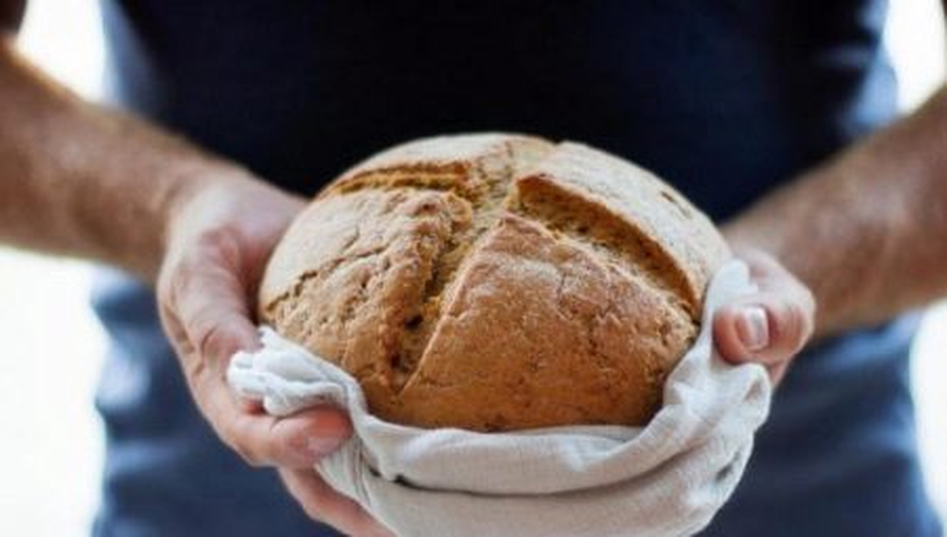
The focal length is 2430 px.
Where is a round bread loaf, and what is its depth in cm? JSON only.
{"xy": [495, 283], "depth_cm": 98.3}
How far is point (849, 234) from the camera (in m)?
1.229
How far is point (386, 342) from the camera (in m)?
0.989
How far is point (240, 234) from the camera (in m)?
1.113
